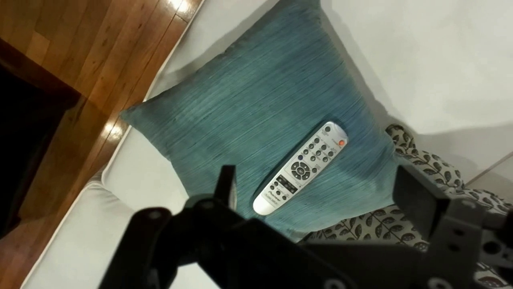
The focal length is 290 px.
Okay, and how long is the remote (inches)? 6.6 inches.
